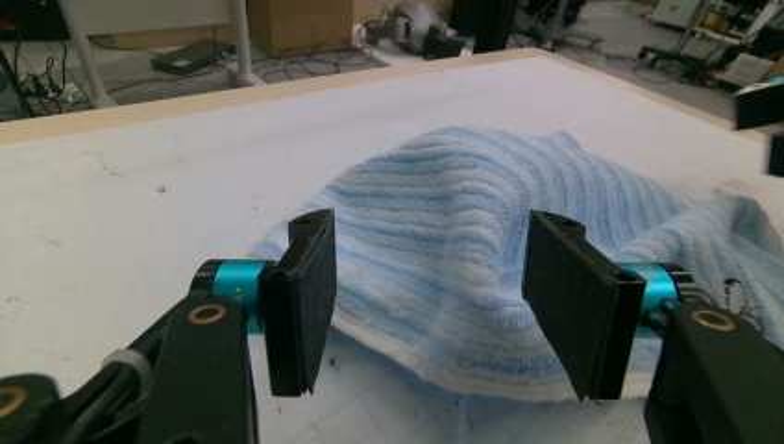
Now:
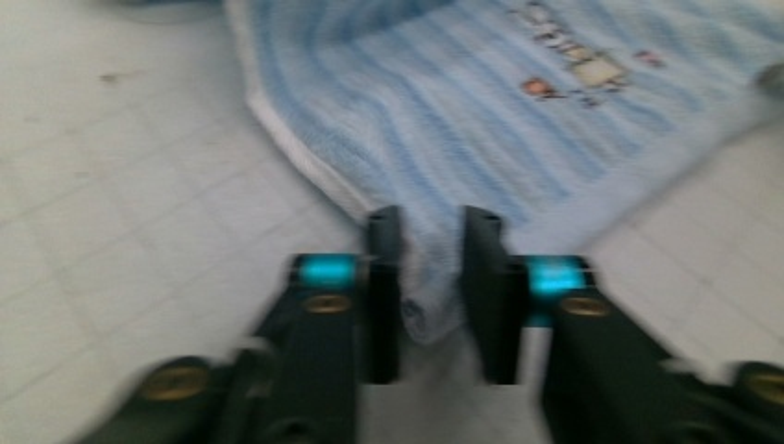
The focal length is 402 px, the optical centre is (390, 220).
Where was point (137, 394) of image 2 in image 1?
on the gripper
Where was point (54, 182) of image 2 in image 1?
out of view
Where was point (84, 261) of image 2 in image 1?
out of view
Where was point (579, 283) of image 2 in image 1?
on the gripper
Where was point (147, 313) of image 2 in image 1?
out of view
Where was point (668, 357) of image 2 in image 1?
on the gripper
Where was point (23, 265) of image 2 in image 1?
out of view
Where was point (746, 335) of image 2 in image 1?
out of view
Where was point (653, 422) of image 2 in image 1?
on the gripper
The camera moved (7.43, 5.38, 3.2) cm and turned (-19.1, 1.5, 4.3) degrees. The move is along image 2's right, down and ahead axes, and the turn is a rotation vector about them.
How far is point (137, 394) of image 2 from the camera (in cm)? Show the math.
Match in image 1: it moves with the camera, so can't triangulate
Depth by eye ~ 5.2 cm
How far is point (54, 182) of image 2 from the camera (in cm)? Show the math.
Match in image 1: out of view, so can't triangulate
Depth by eye ~ 11.7 cm
